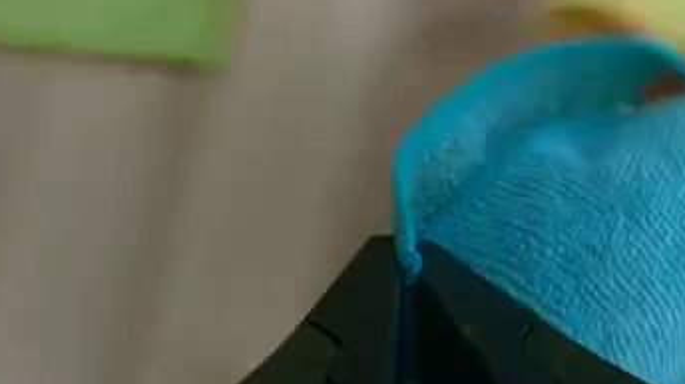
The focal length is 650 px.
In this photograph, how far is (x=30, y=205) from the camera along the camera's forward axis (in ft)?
0.62

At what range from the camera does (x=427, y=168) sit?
0.405ft

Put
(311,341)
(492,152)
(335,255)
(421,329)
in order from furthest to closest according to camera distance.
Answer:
(335,255), (492,152), (421,329), (311,341)

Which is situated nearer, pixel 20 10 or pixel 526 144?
pixel 526 144

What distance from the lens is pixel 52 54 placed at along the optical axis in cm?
19.5

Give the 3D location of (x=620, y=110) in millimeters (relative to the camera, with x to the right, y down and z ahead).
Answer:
(63, -19, 144)

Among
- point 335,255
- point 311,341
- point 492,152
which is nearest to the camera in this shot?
point 311,341

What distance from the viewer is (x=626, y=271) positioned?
122 mm

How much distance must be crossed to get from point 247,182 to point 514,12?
0.10 m

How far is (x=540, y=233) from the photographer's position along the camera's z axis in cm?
12.0

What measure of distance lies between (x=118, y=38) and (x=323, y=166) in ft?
0.24

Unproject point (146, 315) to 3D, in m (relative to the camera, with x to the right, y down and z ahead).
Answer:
(-0.054, 0.034, 0.180)

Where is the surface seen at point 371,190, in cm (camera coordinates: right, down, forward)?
(0.8, -0.1, 18.6)

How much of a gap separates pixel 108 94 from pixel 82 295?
0.06 metres

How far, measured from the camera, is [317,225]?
0.604 ft

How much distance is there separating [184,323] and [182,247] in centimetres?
2.1

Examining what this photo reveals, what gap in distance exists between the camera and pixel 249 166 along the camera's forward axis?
188mm

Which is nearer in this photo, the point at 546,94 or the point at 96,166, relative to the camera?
the point at 546,94

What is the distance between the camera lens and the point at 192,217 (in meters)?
0.18

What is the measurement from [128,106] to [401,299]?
5.30 inches

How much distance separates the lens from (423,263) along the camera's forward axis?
9.4 centimetres

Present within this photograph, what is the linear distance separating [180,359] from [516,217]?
0.10 meters

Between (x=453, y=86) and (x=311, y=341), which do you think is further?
(x=453, y=86)
